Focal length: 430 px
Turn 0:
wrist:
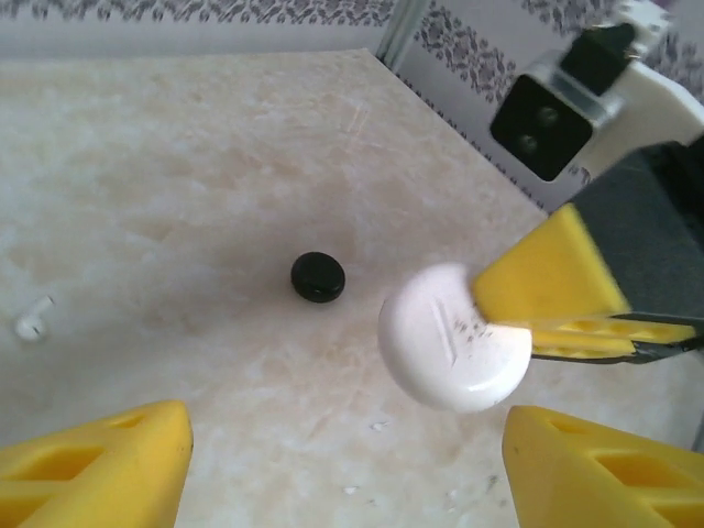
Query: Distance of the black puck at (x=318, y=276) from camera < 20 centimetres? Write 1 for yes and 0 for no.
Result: 0
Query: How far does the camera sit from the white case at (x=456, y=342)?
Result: 13.2 centimetres
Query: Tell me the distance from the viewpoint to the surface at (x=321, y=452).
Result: 30.3 centimetres
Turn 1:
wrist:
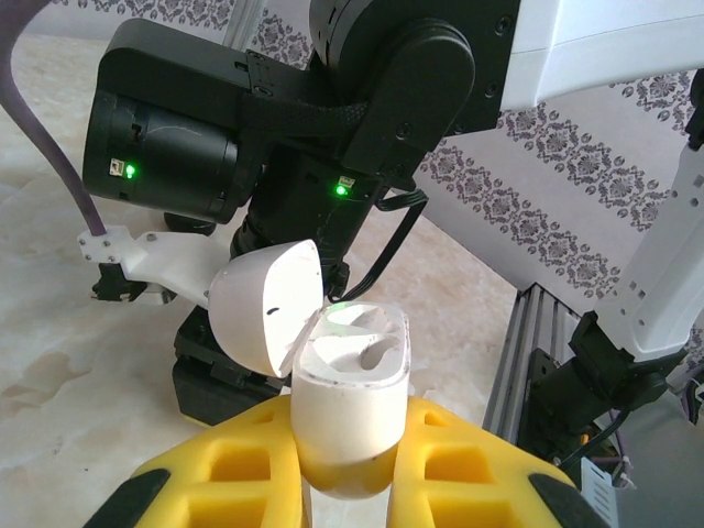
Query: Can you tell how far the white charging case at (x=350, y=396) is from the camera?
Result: 6.7 centimetres
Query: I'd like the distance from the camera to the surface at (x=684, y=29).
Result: 17.5 centimetres
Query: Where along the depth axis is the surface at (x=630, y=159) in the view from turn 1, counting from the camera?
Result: 64.1 centimetres
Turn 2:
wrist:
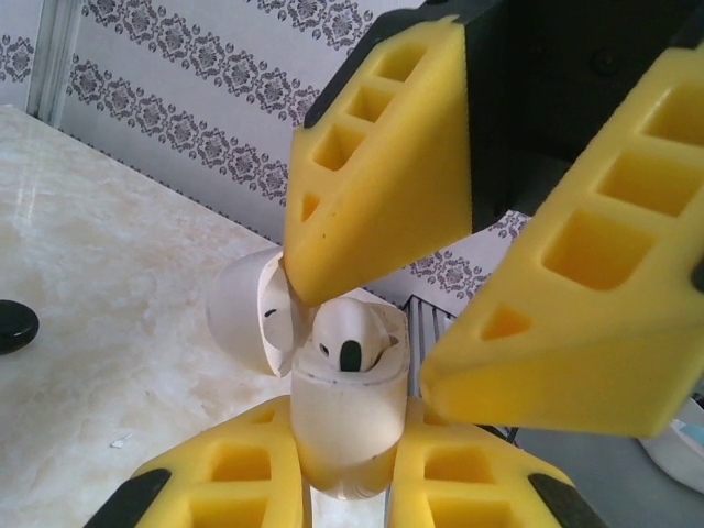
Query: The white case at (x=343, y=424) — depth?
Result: 6.8 centimetres
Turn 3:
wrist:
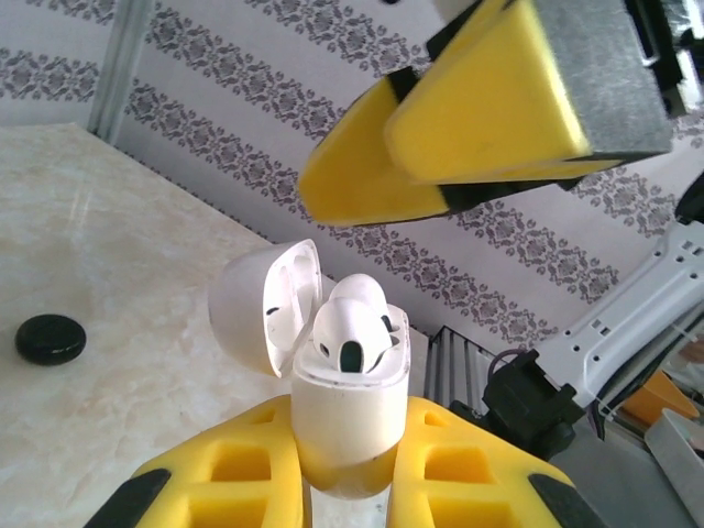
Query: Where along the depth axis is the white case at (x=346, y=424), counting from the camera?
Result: 6.8 centimetres
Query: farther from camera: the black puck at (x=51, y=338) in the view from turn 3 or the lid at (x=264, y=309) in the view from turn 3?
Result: the black puck
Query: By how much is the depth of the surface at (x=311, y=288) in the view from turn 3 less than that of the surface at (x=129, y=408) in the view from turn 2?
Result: 24.0 centimetres
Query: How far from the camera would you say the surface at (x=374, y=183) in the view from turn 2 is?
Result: 8.9 centimetres
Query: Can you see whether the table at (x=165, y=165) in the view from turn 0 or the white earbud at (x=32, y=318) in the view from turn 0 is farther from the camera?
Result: the table
